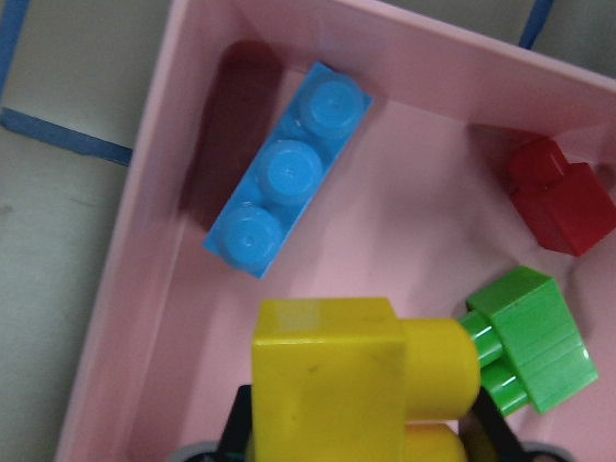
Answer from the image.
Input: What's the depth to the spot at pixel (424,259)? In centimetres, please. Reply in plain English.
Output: From the viewpoint of this photo, the spot at pixel (424,259) is 27.6 centimetres away.
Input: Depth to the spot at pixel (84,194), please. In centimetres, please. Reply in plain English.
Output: The z-distance from the camera to the spot at pixel (84,194) is 25.5 centimetres.
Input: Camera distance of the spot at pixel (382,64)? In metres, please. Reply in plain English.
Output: In this image, the depth of the spot at pixel (382,64) is roughly 0.192 metres.
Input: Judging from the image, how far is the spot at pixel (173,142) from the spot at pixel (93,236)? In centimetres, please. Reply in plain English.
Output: The spot at pixel (173,142) and the spot at pixel (93,236) are 9.9 centimetres apart.
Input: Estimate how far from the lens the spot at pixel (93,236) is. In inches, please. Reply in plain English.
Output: From where the picture was taken, the spot at pixel (93,236) is about 10.3 inches away.
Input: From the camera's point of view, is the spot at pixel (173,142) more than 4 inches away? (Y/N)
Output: Y
